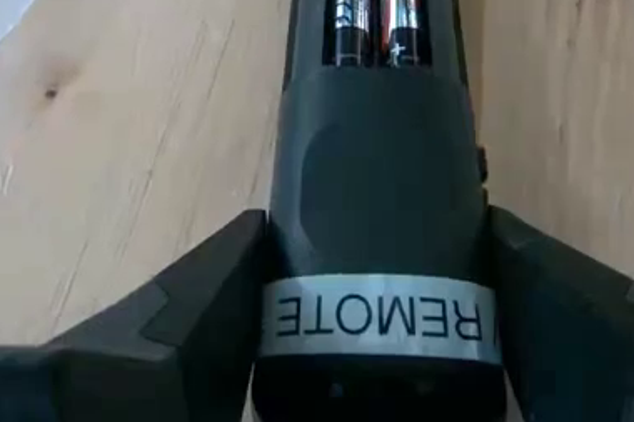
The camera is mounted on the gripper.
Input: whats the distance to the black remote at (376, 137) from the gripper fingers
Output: 22mm
